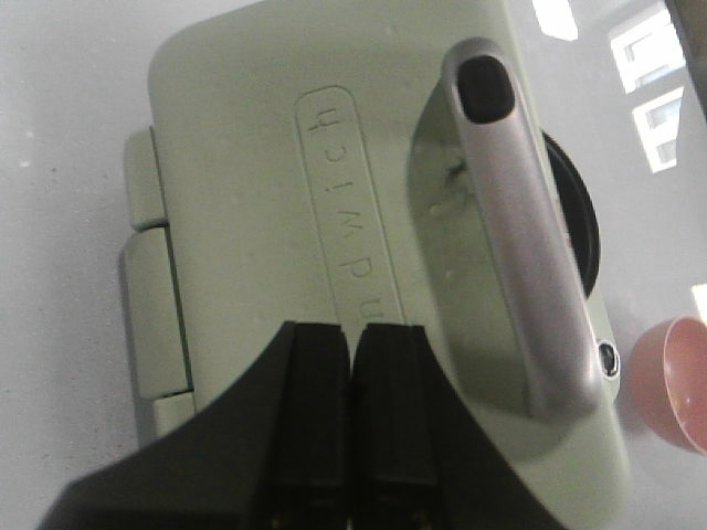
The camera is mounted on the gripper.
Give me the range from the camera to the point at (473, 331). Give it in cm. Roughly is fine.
The point at (473, 331) sits about 16 cm away.

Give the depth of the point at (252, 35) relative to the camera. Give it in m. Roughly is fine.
That's 0.19 m.

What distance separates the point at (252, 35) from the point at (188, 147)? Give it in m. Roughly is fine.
I'd say 0.04 m.

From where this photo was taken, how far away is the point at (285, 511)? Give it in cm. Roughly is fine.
Approximately 7 cm.

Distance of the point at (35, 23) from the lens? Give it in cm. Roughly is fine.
It's about 33 cm away.

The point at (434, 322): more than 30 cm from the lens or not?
no

